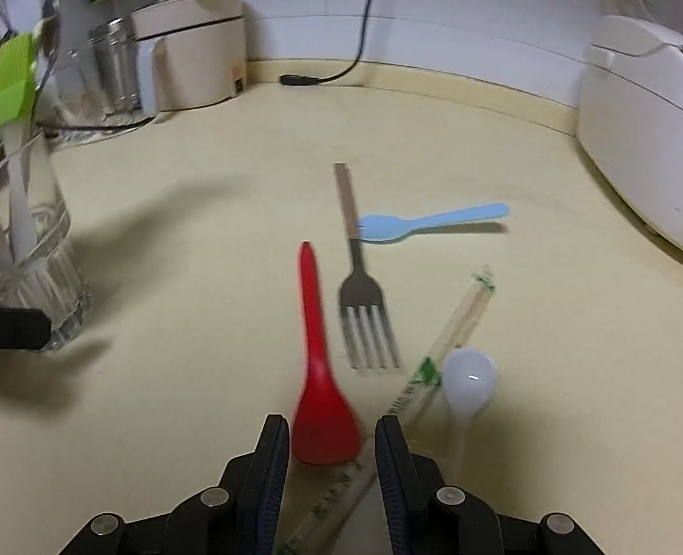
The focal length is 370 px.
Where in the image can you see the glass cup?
(32, 260)

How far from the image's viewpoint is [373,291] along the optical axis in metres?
0.196

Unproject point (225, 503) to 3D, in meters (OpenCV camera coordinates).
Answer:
(-0.025, 0.047, 0.065)

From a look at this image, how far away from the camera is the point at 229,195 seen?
0.278 m

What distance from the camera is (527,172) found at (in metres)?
0.332

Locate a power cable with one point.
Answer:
(301,80)

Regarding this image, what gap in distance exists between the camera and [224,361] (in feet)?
0.533

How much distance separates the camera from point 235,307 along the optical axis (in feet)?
0.616

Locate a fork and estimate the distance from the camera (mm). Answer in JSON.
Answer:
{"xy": [364, 308], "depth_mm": 187}

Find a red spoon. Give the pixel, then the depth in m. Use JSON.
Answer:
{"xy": [316, 344], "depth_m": 0.166}

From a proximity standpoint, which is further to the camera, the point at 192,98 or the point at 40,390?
the point at 192,98

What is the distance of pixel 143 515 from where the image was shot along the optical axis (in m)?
0.105

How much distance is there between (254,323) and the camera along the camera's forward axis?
0.180 m

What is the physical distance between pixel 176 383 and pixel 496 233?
219 millimetres

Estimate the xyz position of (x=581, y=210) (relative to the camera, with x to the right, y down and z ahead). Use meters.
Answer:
(0.217, -0.068, 0.284)

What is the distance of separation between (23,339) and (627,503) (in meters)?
0.284

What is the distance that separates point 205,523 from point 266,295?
142 millimetres

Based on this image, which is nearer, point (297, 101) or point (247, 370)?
point (247, 370)

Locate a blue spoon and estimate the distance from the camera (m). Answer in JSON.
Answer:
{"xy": [431, 222], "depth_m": 0.235}

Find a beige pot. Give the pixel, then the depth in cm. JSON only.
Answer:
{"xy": [195, 55], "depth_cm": 42.5}

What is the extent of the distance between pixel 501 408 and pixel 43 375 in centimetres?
23.5

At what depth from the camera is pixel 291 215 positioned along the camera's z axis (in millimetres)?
254

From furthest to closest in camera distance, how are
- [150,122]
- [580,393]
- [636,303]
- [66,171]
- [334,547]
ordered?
1. [150,122]
2. [66,171]
3. [636,303]
4. [580,393]
5. [334,547]
